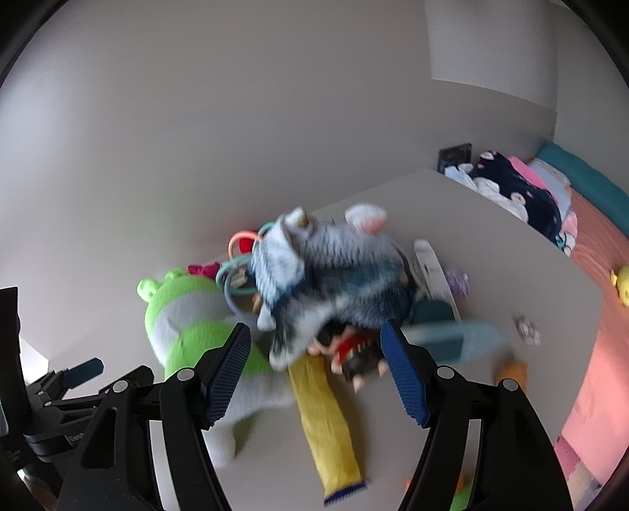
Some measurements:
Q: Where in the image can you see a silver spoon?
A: This image doesn't seem to have a silver spoon in it.
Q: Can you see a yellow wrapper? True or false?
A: True.
